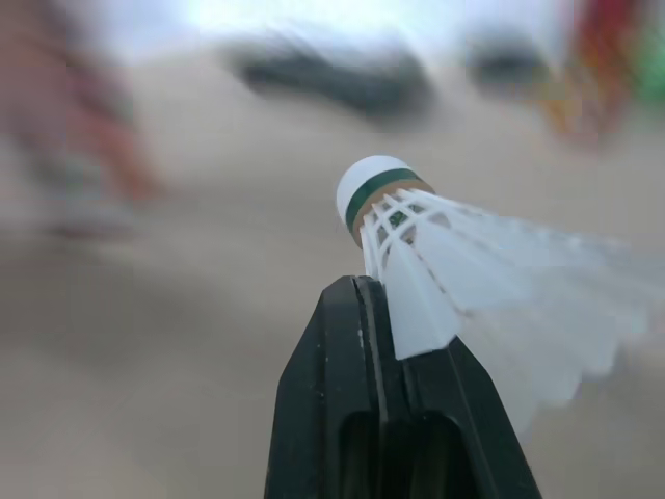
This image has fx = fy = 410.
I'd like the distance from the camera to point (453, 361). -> Roughly 6.4 cm from the viewpoint.
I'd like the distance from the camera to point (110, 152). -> Roughly 24.3 cm from the viewpoint.
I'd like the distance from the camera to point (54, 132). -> Roughly 21.2 cm from the viewpoint.
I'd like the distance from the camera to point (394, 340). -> Roughly 6.6 cm from the viewpoint.
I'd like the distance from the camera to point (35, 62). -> Roughly 19.4 cm from the viewpoint.
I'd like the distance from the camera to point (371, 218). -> Roughly 10.9 cm from the viewpoint.
